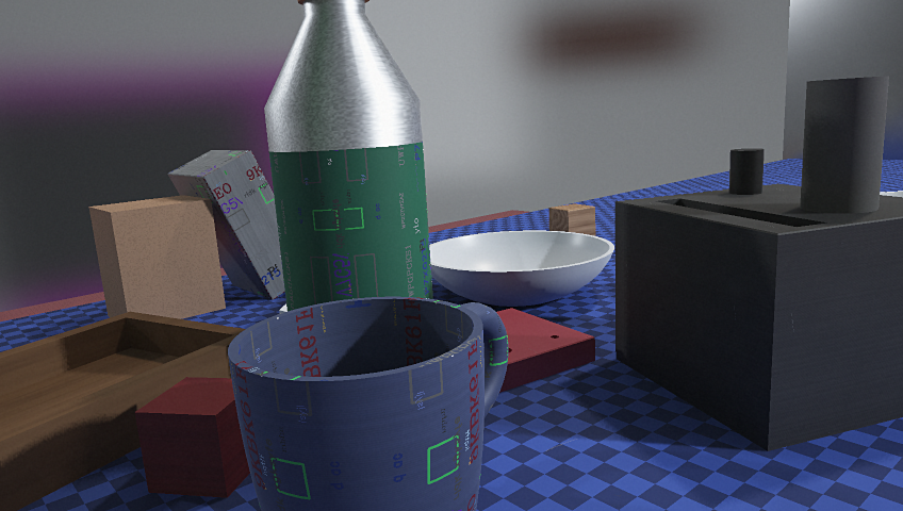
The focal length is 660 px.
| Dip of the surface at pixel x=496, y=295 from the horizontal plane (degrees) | 42 |
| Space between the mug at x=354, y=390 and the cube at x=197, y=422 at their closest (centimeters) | 2.2 |
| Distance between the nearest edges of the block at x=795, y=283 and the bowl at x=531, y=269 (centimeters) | 6.6 |
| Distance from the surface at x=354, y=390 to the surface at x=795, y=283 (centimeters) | 15.3 |
